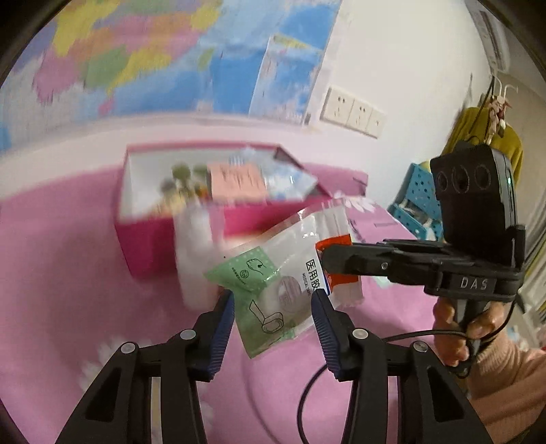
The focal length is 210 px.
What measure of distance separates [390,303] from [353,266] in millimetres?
220

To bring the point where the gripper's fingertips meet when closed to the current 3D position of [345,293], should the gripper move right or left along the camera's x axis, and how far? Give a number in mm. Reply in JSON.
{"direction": "right", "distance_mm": 54}

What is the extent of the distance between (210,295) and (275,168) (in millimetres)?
210

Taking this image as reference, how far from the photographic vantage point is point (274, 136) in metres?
0.416

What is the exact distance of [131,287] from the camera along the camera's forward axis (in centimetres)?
20.5

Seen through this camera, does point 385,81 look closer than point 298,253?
No

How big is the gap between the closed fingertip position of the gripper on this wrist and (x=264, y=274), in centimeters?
1.5

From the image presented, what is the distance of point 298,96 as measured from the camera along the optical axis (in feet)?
1.205

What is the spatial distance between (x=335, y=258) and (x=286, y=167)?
221 millimetres

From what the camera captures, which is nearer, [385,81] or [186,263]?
[186,263]

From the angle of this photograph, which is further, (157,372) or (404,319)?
(404,319)

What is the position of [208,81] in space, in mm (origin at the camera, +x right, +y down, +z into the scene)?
(-114, -275, 277)

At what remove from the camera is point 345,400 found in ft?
0.543

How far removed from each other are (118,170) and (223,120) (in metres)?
0.217

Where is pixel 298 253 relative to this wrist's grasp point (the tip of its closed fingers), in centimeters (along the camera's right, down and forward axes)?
(1.6, -2.6, 0.4)

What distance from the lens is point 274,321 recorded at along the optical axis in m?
0.128

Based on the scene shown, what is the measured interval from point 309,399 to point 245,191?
237mm

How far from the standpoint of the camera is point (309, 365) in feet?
0.637

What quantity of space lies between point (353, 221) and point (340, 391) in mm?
354

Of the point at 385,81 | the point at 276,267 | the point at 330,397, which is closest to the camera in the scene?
the point at 276,267

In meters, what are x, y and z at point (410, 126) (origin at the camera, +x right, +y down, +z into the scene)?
(0.494, -0.409, 0.562)

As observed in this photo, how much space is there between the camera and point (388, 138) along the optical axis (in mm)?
560

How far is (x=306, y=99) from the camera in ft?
1.250

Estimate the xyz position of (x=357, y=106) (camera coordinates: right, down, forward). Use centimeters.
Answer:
(21.4, -34.2, 43.2)

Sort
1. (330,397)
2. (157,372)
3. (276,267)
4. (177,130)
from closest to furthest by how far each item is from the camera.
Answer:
(157,372) < (276,267) < (330,397) < (177,130)

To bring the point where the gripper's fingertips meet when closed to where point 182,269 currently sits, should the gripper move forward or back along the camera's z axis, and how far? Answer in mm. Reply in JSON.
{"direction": "forward", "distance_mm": 43}

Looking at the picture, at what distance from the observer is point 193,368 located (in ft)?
0.201
